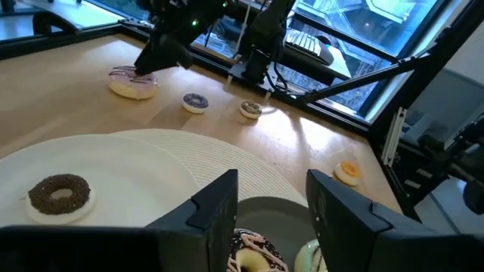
What movement along the gripper's own three axes takes its tips to the chocolate donut near (51, 206)? Give it in centimeters. A rough figure will do.
17 centimeters to the left; 7 centimeters down; 7 centimeters forward
How much do the fingers need to go left or right to get in line with the tiny purple donut near (193, 99)? Give it in centimeters. A rough figure will do.
10 centimeters to the left
Suppose you drive the end effector forward by 14 centimeters. Would you still come up short of the tiny purple donut near (193, 99)? Write 1 for yes and 0 for no.
1
